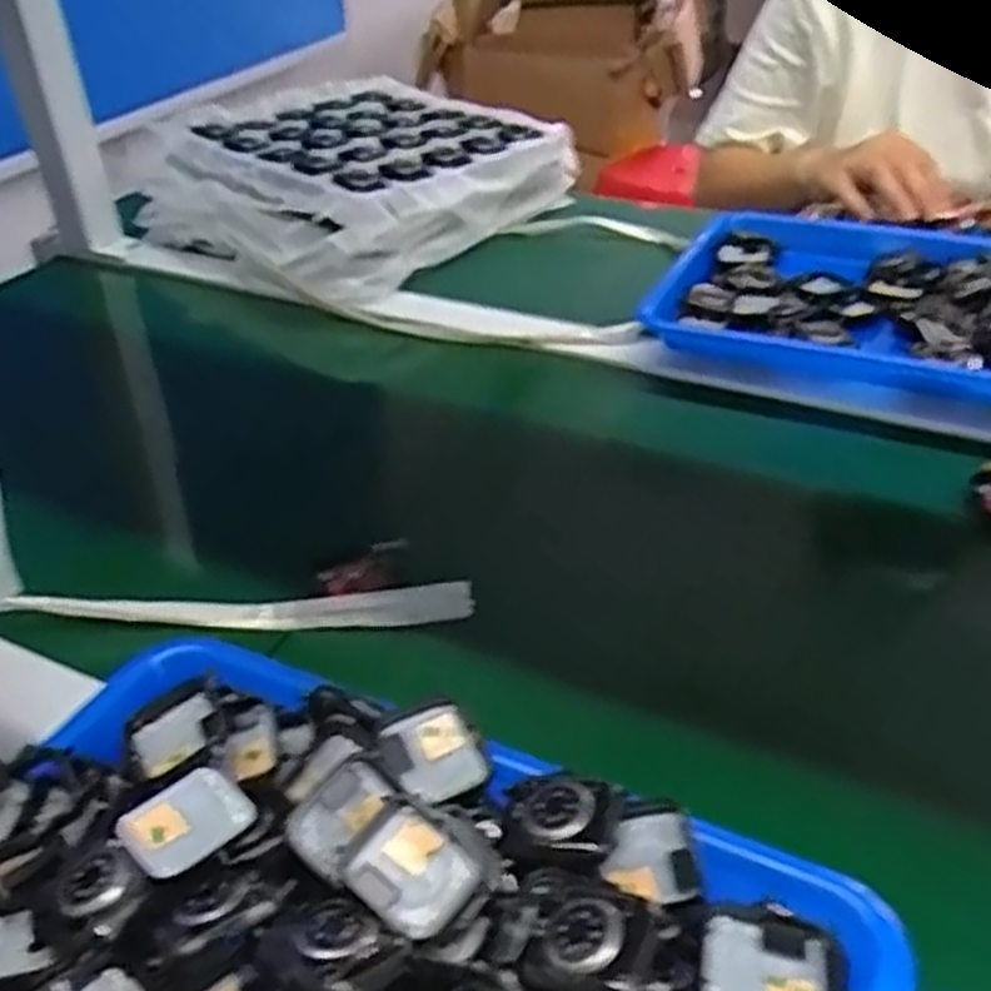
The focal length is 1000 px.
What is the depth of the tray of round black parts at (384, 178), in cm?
92.1
